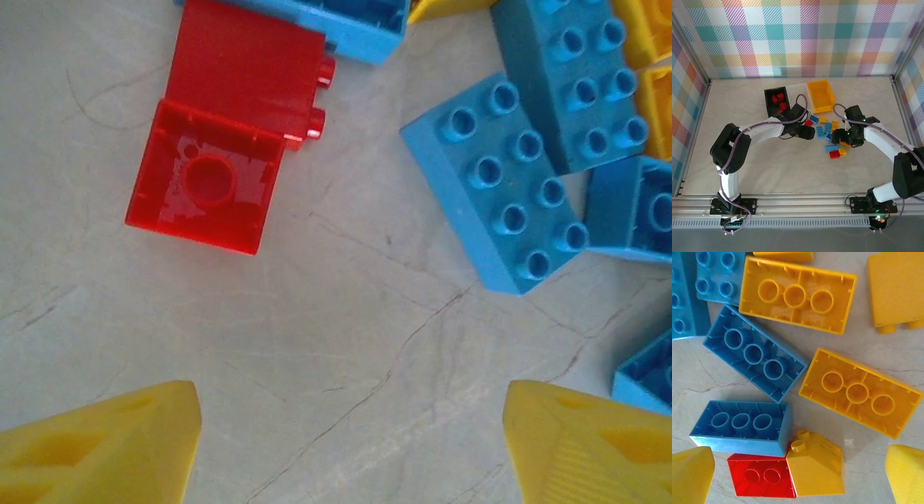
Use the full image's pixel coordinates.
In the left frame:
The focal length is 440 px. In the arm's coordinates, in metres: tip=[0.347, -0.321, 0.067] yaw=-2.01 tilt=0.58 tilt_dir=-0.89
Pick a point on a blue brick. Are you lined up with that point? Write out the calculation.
Blue brick: pixel (500, 182)
Going straight down, the gripper lands at: (311, 360)
Error right in the picture ≈ 0.053 m
Error up in the picture ≈ 0.055 m
Picture right, in the arm's axes = (cos(yaw), sin(yaw)) = (cos(-2.01), sin(-2.01)) = (-0.425, -0.905)
Picture up, in the arm's axes = (-sin(yaw), cos(yaw)) = (0.905, -0.425)
Move = error right · picture right + error up · picture up = 0.053 · (-0.425, -0.905) + 0.055 · (0.905, -0.425) = (0.027, -0.071) m
Target = tip + move = (0.347, -0.321) + (0.027, -0.071) = (0.374, -0.392) m
Length of the move = √(0.027² + (-0.071)²) = 0.076 m
Lined up (within 0.02 m)? 0.076 ≥ 0.02, so no
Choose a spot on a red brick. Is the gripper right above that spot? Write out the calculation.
Red brick: pixel (228, 93)
Going straight down, the gripper lands at: (311, 360)
Error right in the picture ≈ -0.026 m
Error up in the picture ≈ 0.075 m
Picture right, in the arm's axes = (cos(yaw), sin(yaw)) = (cos(-2.01), sin(-2.01)) = (-0.425, -0.905)
Picture up, in the arm's axes = (-sin(yaw), cos(yaw)) = (0.905, -0.425)
Move = error right · picture right + error up · picture up = -0.026 · (-0.425, -0.905) + 0.075 · (0.905, -0.425) = (0.079, -0.008) m
Target = tip + move = (0.347, -0.321) + (0.079, -0.008) = (0.426, -0.329) m
Length of the move = √(0.079² + (-0.008)²) = 0.079 m
Lined up (within 0.02 m)? 0.079 ≥ 0.02, so no
